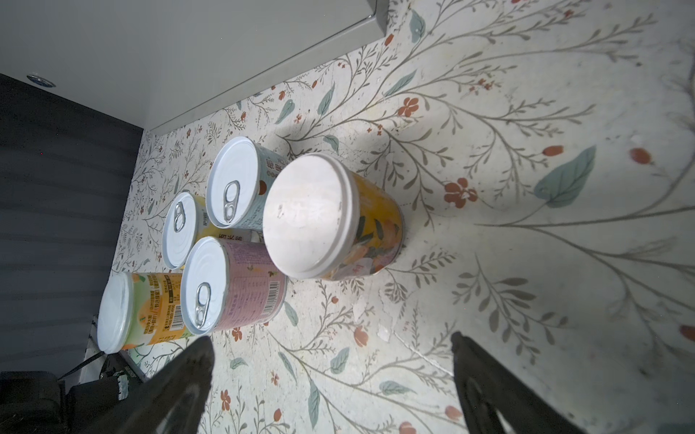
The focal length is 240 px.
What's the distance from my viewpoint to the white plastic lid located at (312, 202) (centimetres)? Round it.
13 cm
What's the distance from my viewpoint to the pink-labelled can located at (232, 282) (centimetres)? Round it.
19 cm
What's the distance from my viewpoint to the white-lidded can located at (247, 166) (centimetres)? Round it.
20 cm
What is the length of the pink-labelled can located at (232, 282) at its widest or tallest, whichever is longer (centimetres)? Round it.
10 cm
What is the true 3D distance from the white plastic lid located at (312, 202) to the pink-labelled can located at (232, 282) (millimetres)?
105 mm
